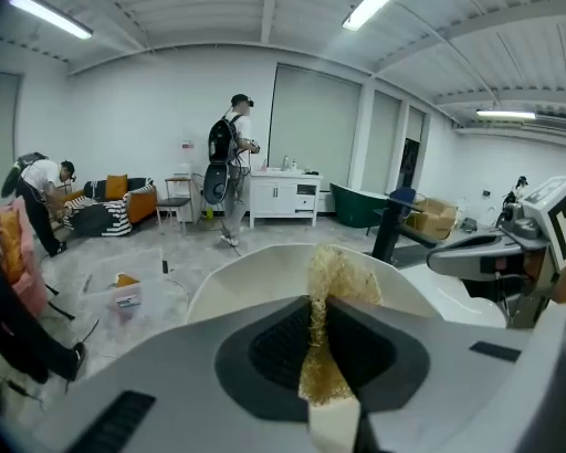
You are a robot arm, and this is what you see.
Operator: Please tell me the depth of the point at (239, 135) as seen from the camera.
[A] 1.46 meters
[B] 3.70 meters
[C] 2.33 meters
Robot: [A]
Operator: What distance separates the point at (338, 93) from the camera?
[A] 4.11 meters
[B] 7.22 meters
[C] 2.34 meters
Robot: [C]
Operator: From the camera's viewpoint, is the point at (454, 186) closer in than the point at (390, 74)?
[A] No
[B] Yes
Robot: [A]
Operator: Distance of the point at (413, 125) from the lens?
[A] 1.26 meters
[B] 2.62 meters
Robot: [B]
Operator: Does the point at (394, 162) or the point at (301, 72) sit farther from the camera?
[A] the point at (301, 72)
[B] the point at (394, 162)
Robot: [B]
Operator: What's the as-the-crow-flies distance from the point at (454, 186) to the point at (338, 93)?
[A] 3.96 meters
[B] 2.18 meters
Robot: [A]
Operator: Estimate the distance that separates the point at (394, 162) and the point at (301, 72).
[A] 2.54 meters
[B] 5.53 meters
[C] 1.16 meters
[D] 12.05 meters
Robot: [A]
